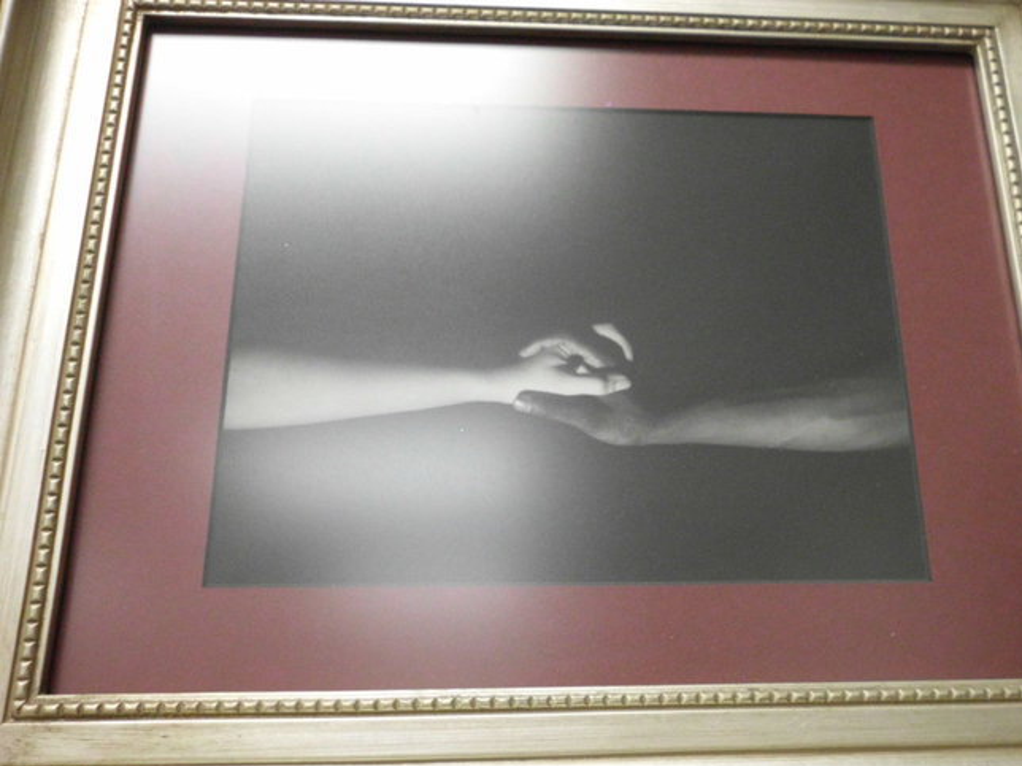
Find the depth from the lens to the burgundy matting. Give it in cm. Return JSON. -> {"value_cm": 65.9}
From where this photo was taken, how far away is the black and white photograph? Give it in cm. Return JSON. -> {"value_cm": 70.4}
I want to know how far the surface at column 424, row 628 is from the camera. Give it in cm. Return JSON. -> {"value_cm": 65.4}
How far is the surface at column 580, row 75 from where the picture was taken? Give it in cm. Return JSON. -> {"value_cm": 76.6}
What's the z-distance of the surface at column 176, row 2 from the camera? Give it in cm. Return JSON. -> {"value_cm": 74.7}
